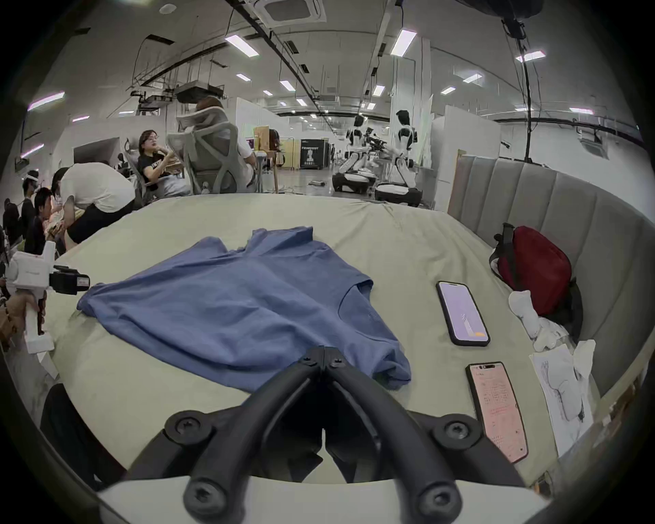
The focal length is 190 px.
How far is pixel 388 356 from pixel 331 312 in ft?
0.345

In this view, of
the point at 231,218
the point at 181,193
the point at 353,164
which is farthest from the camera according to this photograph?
the point at 353,164

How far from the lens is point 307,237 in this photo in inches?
18.13

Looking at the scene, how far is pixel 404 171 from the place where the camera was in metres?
2.532

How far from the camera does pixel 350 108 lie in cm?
564.7

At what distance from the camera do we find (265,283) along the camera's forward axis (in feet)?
1.043

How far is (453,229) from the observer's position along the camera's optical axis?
703 millimetres

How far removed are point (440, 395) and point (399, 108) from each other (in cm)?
610.1

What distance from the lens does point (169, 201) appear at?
0.962 meters

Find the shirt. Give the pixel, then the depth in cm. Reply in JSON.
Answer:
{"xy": [230, 308], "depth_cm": 25.6}

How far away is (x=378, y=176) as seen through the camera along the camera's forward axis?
3.763 m

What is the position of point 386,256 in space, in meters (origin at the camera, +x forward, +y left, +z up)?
(0.462, -0.145, 0.016)

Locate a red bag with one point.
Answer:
(536, 269)

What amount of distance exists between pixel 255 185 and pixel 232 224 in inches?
35.91

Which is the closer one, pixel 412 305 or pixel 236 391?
pixel 236 391

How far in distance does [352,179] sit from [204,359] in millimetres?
3615

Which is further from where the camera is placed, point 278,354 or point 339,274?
point 339,274

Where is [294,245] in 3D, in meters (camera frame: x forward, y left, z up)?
(0.442, 0.075, 0.039)

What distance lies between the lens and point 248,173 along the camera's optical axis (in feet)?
3.923
